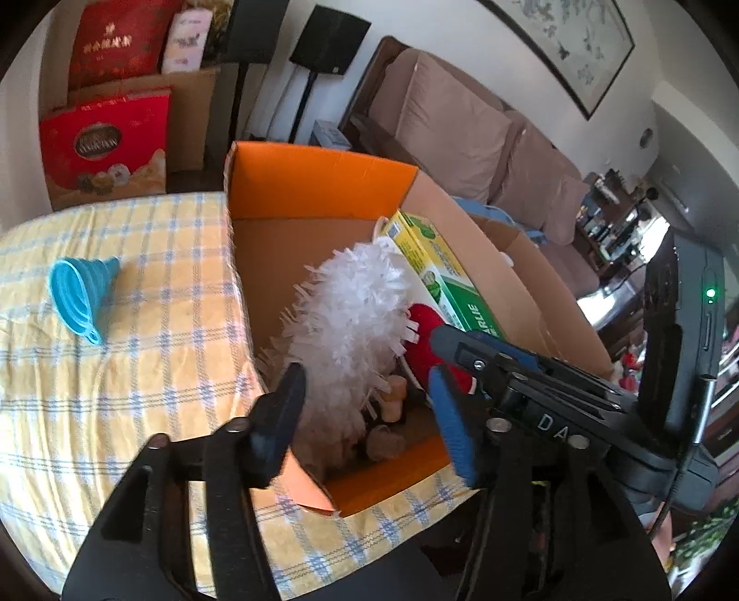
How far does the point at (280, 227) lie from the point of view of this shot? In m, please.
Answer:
about 0.306m
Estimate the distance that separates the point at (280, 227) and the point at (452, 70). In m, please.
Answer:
about 0.988m
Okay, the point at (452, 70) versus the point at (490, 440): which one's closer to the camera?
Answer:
the point at (490, 440)
